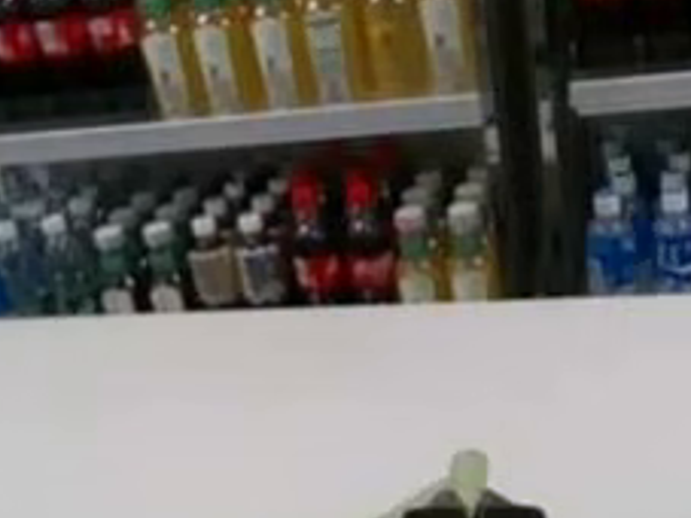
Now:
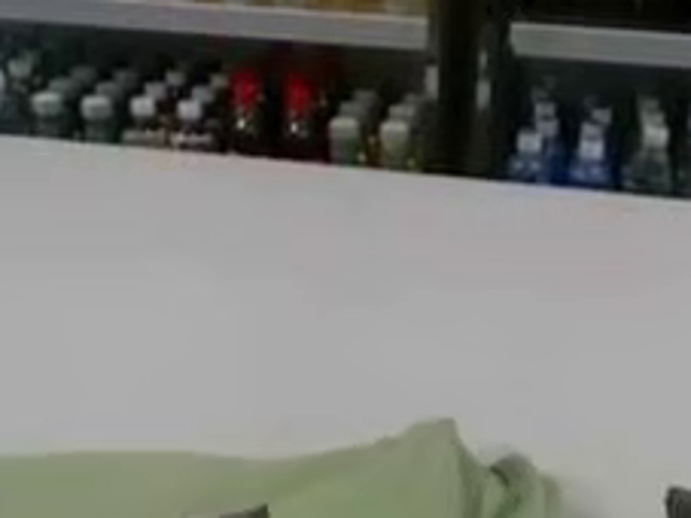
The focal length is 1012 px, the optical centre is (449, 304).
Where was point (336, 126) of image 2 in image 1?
[401, 217]
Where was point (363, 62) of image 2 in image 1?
[422, 143]
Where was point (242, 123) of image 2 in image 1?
[304, 229]
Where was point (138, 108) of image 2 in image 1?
[199, 228]
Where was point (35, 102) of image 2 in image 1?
[97, 237]
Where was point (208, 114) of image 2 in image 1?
[269, 223]
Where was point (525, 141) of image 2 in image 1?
[602, 204]
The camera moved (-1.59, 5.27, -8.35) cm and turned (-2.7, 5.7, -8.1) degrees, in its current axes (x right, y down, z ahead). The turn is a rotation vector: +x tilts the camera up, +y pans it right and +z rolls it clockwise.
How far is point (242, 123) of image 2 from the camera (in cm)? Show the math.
Same point in image 1: (304, 229)
Lens distortion: small
With the camera's turn undone = (304, 229) rotated by (2.7, -5.7, 8.1) degrees = (215, 152)
Parallax in y = 152 - 123 = 29 px
Pixels from centre = 152 - 304 = -152 px
Depth = (focal length × move down - pixels from centre × move ahead) / parallax = (1012 × 5.27 - (-152) × (-8.35)) / 29 = (5333.24 - 1269.2) / 29 = 4064.04 / 29 = 140.1 cm
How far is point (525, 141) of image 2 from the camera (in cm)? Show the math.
Same point in image 1: (602, 204)
Lens distortion: small
With the camera's turn undone = (602, 204) rotated by (2.7, -5.7, 8.1) degrees = (517, 172)
Parallax in y = 172 - 141 = 31 px
Pixels from centre = 172 - 304 = -132 px
Depth = (focal length × move down - pixels from centre × move ahead) / parallax = (1012 × 5.27 - (-132) × (-8.35)) / 31 = (5333.24 - 1102.2) / 31 = 4231.04 / 31 = 136.5 cm
